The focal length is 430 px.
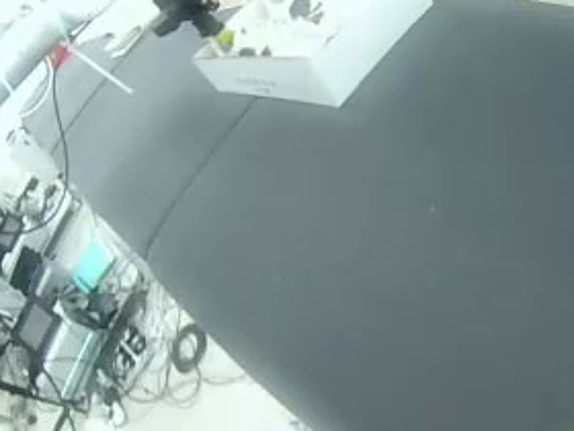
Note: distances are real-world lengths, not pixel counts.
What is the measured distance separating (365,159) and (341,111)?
121 millimetres

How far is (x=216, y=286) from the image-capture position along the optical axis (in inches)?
23.57

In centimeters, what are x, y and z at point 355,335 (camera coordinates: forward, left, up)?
(43.7, -7.0, -12.5)

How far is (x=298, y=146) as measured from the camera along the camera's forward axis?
2.144 ft

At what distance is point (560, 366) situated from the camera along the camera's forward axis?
11.94 inches

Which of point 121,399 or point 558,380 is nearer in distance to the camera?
point 558,380

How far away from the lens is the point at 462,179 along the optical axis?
1.521 ft

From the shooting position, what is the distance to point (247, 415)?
4.442ft

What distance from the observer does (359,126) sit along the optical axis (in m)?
0.605

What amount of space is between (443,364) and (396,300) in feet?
0.285

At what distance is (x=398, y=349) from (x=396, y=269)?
3.51 inches

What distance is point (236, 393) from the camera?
1424 mm

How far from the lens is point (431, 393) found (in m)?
0.360

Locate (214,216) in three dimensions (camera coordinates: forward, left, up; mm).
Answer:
(682, 116, 1)

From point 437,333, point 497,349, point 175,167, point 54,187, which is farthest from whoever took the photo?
point 54,187

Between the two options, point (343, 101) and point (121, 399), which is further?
point (121, 399)

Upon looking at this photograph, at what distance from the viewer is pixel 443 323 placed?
38.9 centimetres

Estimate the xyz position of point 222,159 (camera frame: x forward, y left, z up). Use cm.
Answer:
(75.9, 11.6, 10.0)

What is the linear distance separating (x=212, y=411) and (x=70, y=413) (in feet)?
3.802

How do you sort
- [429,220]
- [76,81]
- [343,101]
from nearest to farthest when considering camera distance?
1. [429,220]
2. [343,101]
3. [76,81]

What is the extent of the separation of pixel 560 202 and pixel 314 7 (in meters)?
0.570

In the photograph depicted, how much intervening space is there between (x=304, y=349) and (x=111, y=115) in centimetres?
115.3
